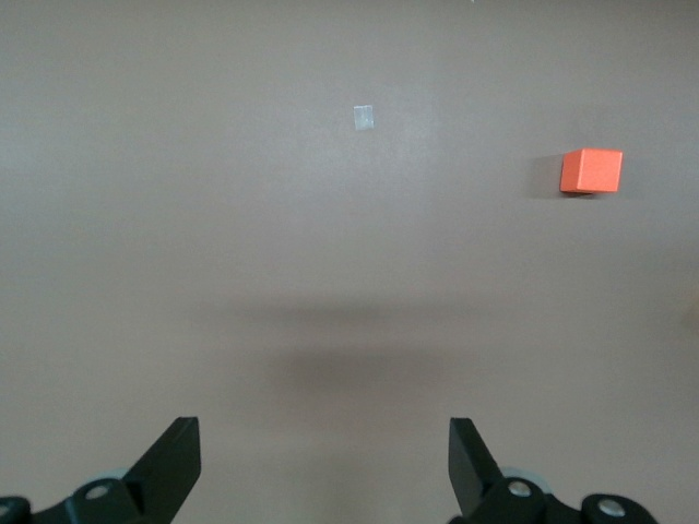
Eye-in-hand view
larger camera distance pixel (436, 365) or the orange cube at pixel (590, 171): pixel (436, 365)
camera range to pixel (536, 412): 59.1 cm
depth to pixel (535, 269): 56.4 cm
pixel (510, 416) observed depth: 59.2 cm
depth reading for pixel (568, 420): 59.1 cm
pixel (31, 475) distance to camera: 62.5 cm
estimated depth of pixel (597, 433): 59.3 cm
